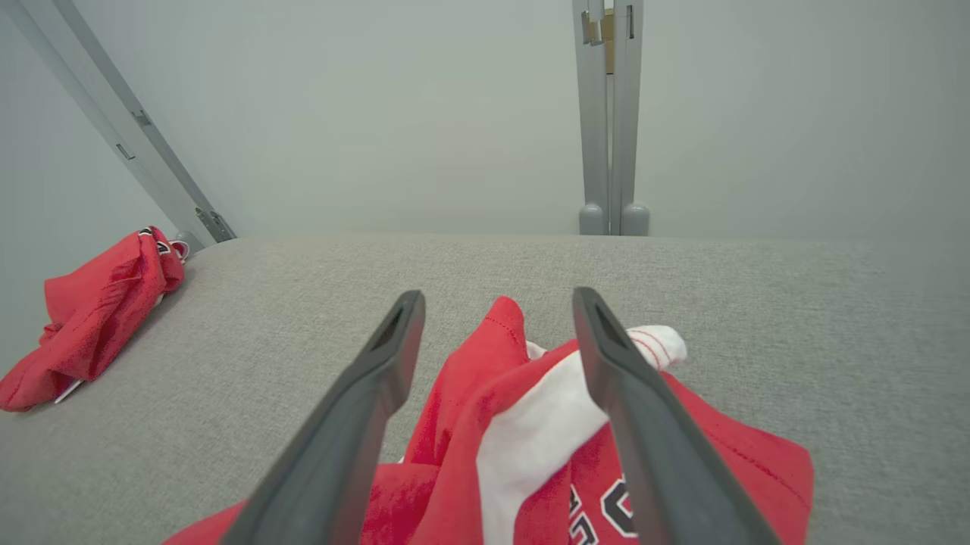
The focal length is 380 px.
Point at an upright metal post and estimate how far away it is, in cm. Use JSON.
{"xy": [610, 113], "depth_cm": 50.7}
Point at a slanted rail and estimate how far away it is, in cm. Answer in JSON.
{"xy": [114, 129], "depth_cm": 77.1}
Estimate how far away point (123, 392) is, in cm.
28.4
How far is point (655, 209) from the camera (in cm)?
56.9
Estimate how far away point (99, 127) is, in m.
0.737
